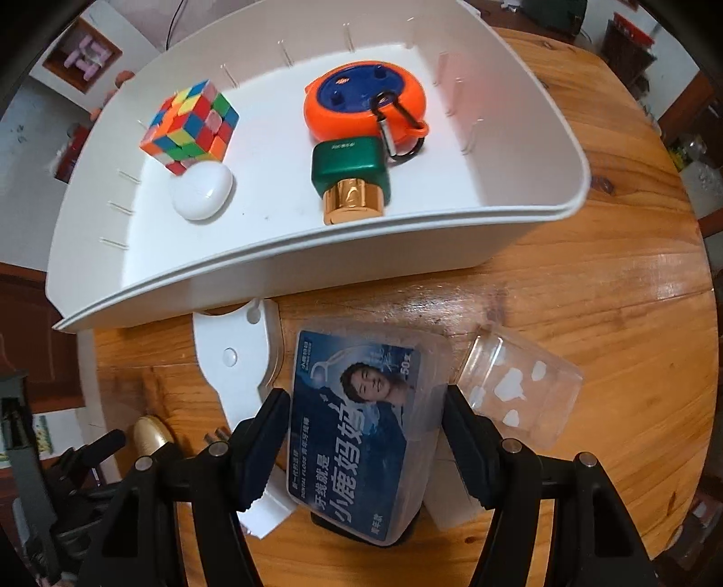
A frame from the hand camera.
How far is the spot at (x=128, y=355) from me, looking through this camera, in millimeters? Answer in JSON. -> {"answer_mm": 183}
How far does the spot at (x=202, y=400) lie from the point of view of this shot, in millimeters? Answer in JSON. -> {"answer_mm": 167}
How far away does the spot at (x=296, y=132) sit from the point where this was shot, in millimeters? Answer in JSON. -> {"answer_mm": 167}
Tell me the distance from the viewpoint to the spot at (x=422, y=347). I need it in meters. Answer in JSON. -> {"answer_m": 0.090}
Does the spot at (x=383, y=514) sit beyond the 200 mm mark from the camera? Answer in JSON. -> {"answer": false}
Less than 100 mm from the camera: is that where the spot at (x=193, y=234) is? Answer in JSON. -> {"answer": false}
